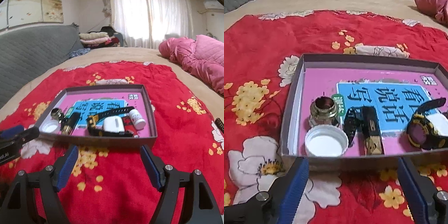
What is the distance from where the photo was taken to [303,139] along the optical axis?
22.6cm

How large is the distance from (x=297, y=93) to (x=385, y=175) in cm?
17.5

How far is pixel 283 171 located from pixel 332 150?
2.54 inches

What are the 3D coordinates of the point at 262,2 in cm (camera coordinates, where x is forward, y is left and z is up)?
(82.5, 42.9, 60.6)

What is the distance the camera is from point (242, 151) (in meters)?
0.20

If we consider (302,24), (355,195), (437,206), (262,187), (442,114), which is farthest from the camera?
(302,24)

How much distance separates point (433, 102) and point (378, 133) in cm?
13.4

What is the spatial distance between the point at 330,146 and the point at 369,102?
0.356ft

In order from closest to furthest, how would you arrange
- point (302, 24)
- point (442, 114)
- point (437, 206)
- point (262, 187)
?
point (437, 206)
point (262, 187)
point (442, 114)
point (302, 24)

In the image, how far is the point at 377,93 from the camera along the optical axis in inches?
11.83

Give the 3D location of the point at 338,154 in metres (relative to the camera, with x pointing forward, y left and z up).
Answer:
(0.206, -0.002, -0.049)

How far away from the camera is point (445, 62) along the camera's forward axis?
428mm

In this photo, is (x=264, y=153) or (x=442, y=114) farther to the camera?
(x=442, y=114)

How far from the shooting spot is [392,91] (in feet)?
1.01

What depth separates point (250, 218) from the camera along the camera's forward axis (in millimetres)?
61

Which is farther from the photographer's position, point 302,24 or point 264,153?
point 302,24

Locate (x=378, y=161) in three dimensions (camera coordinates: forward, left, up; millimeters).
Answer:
(185, -45, -52)

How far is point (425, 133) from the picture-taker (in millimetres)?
197

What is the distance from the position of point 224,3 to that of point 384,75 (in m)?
0.97

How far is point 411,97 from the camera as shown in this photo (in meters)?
0.30

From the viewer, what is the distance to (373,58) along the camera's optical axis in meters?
0.35

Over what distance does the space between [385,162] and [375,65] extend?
224 millimetres

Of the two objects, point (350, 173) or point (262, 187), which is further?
point (350, 173)
